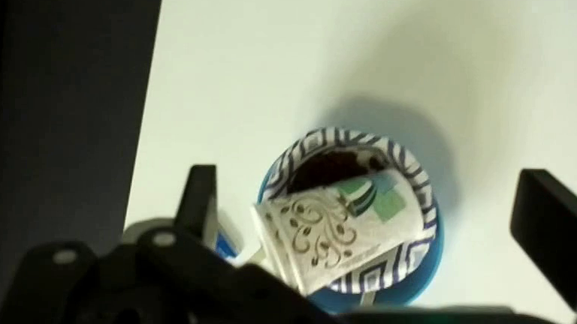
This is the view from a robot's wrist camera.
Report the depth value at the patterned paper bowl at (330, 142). 49.3 centimeters
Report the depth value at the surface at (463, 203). 54.0 centimeters
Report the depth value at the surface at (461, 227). 54.4 centimeters
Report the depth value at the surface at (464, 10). 51.2 centimeters
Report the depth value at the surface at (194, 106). 63.1 centimeters
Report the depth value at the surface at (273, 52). 58.6 centimeters
